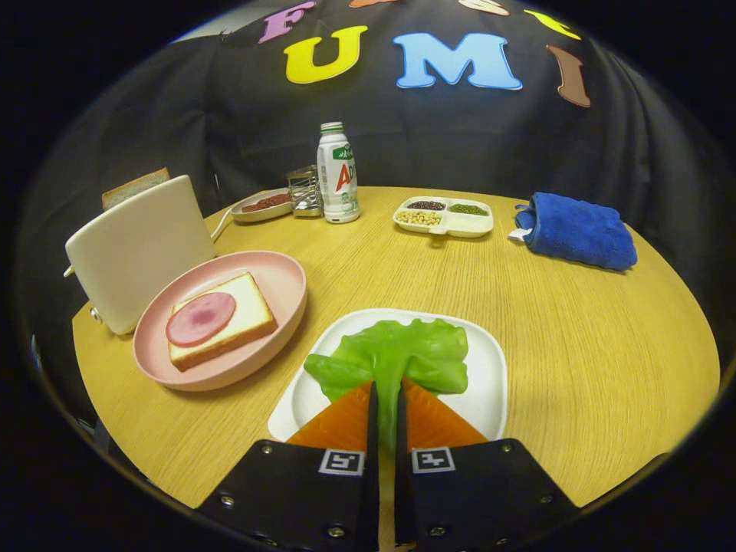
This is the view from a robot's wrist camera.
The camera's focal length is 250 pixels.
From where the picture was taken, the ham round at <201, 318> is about 0.203 m away.
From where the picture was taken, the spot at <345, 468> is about 0.057 m away.
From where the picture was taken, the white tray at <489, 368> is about 0.158 m away.
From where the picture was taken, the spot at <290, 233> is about 0.435 m away.
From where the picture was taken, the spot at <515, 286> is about 0.246 m away.
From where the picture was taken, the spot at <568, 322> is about 0.188 m away.
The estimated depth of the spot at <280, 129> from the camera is 0.706 m.
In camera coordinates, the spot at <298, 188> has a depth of 0.470 m.
